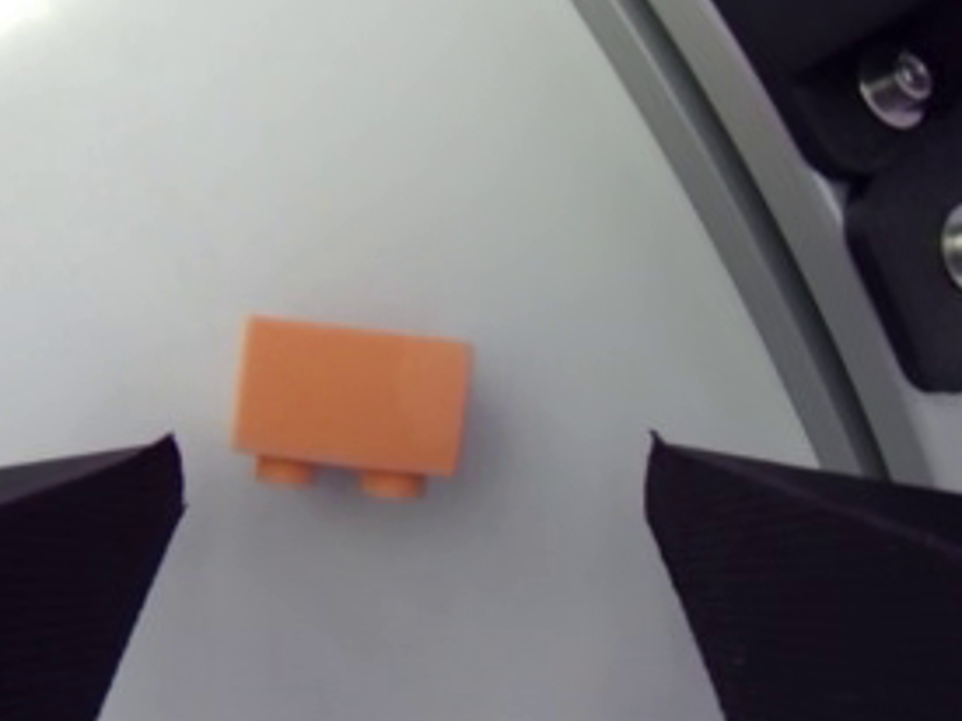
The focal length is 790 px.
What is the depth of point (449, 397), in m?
0.109
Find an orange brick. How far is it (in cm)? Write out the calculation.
Pixel: (355, 397)
Edges: (238, 396), (464, 424)
Apparent size = √((464 − 238)² + (424 − 396)²) = 228 px
Physical size ≈ 3.1 cm
Depth = focal length × physical size / apparent size = 790 × 3.1 / 228 = 10.7 cm
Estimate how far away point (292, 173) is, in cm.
14.2
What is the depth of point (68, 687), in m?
0.072
